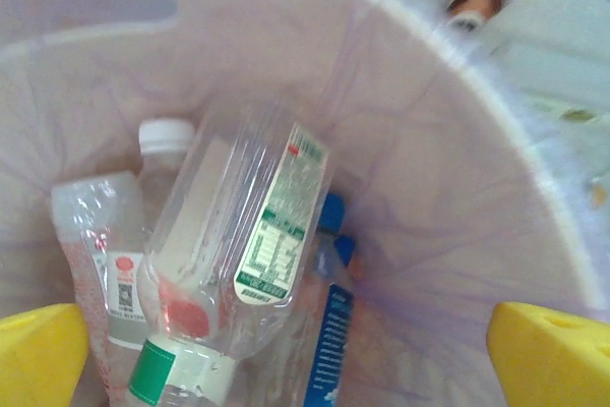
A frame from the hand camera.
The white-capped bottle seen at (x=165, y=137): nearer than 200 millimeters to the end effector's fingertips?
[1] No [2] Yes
[2]
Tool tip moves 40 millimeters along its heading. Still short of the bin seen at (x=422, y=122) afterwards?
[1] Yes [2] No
[1]
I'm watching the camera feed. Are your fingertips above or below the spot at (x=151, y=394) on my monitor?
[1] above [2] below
[1]
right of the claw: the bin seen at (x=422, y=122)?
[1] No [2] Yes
[2]
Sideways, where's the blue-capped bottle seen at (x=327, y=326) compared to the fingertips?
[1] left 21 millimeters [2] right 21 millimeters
[2]
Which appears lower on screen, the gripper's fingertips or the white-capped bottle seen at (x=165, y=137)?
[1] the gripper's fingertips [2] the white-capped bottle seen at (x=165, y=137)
[1]
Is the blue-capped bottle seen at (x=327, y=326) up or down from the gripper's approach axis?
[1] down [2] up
[1]
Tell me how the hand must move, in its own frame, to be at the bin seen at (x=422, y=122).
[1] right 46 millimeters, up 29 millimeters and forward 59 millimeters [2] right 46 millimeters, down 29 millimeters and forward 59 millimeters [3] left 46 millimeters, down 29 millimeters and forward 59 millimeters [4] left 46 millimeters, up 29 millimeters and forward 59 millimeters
[1]
